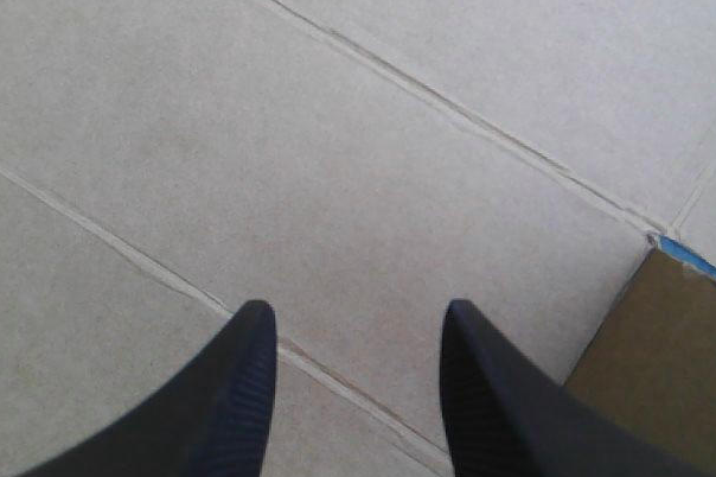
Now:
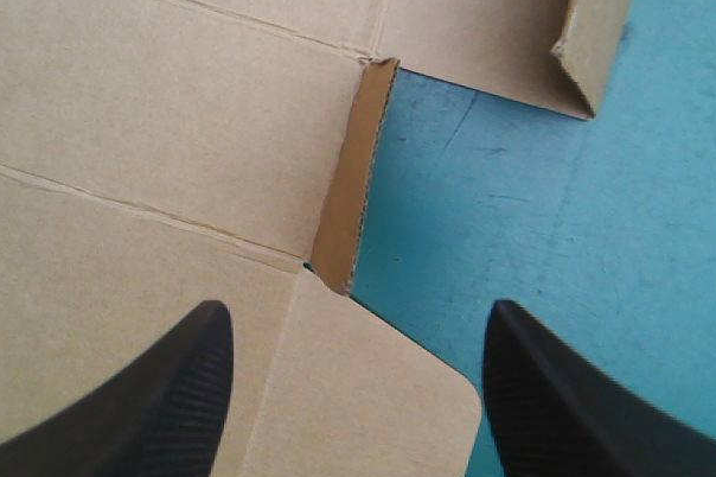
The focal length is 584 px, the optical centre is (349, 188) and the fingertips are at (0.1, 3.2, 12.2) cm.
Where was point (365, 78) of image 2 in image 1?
[648, 263]
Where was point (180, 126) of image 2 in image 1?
[368, 252]
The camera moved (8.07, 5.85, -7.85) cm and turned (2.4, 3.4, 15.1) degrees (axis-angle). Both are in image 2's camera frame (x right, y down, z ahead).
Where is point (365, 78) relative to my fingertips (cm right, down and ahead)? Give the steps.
In image 1: (648, 263)
Lens distortion: small
Without the rotation = (648, 263) rotated by (-2.4, -3.4, -15.1) degrees = (619, 211)
Shift in x = 619 - 365 = 254 px
Pixels from centre = 619 - 349 = 270 px
Depth = (focal length · move right - pixels from centre · move ahead) / shift = (584 · 8.07 - 270 · (-7.85)) / 254 = (4712.88 - (-2119.5)) / 254 = 6832.38 / 254 = 26.9 cm
Right of the camera = (x - centre x) · depth / focal length = (365 - 349) · 26.9 / 584 = 0.7 cm
Down from the camera = (y - centre y) · depth / focal length = (78 - 188) · 26.9 / 584 = -5.1 cm
From the fingertips = (right, down, depth) - fingertips = (0.7, -5.1, 26.9) - (0.1, 3.2, 12.2) = (0.6, -8.3, 14.7) cm
Between the fingers? no
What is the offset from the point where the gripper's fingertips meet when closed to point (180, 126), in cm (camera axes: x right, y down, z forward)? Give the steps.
In image 1: (368, 252)
Lens distortion: small
Without the rotation = (368, 252) rotated by (-2.4, -3.4, -15.1) degrees = (353, 274)
Shift in x = 353 - 180 = 173 px
Pixels from centre = 353 - 349 = 4 px
Depth = (focal length · move right - pixels from centre · move ahead) / shift = (584 · 8.07 - 4 · (-7.85)) / 173 = (4712.88 - (-31.4)) / 173 = 4744.28 / 173 = 27.4 cm
Right of the camera = (x - centre x) · depth / focal length = (180 - 349) · 27.4 / 584 = -7.9 cm
Down from the camera = (y - centre y) · depth / focal length = (126 - 188) · 27.4 / 584 = -2.9 cm
From the fingertips = (right, down, depth) - fingertips = (-7.9, -2.9, 27.4) - (0.1, 3.2, 12.2) = (-8.0, -6.1, 15.2) cm
Between the fingers? no
